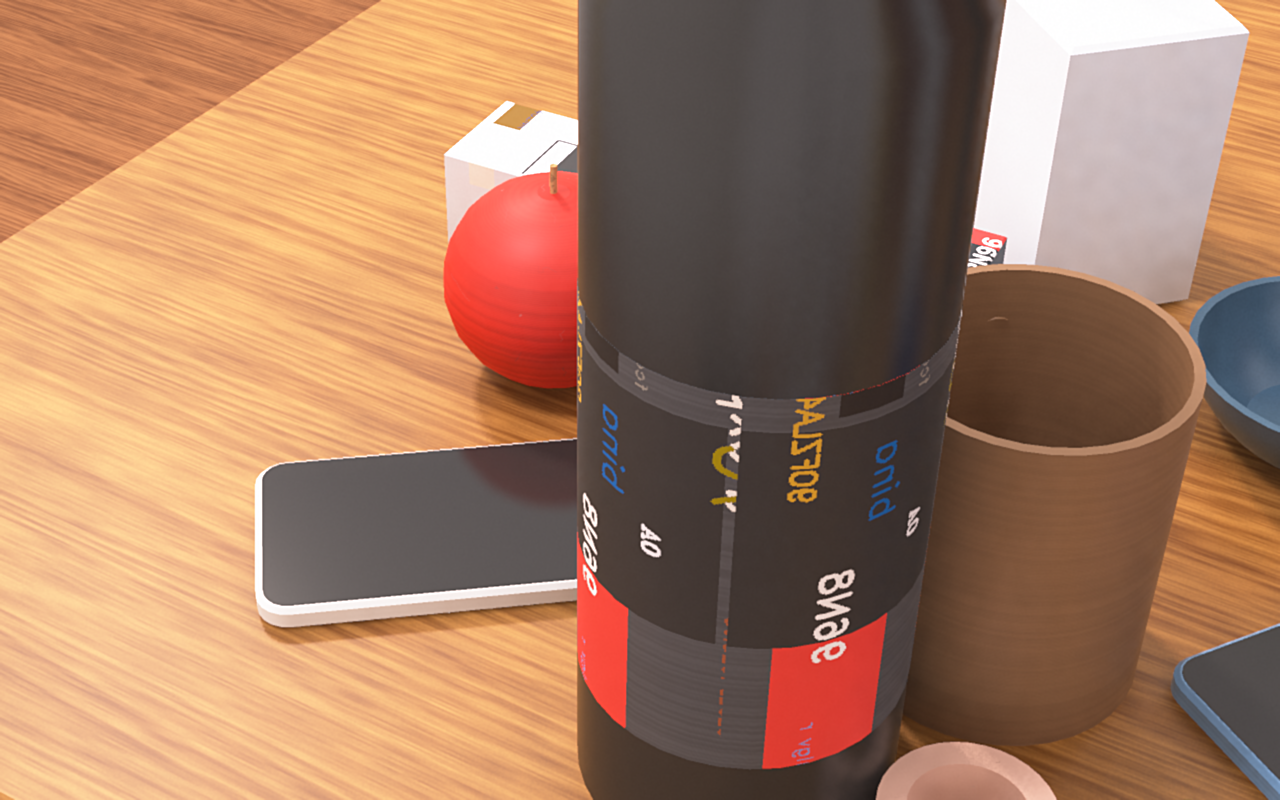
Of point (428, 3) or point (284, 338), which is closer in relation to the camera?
point (284, 338)

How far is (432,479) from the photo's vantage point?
61.8 cm

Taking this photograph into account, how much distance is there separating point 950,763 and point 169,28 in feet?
7.280

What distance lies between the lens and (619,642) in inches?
18.78

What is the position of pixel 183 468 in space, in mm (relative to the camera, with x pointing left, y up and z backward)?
(148, -22, -633)

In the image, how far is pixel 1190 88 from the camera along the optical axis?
0.660 m

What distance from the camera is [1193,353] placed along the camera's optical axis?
1.693 feet

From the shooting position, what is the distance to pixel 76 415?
0.654 meters

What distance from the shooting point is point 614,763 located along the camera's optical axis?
505mm

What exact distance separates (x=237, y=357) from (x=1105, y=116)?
0.309m

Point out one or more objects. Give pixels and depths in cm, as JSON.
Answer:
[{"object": "mug", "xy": [1049, 518], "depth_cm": 49.3}]

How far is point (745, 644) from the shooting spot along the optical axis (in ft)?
1.499

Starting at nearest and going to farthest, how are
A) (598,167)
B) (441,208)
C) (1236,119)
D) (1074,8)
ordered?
(598,167), (1074,8), (441,208), (1236,119)

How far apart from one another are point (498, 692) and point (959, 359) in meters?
0.163

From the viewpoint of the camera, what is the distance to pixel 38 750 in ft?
1.758

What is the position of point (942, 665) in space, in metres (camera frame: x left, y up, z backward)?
(-0.083, -0.072, -0.533)

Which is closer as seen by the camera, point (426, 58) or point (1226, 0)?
point (426, 58)

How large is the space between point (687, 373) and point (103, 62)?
2201mm
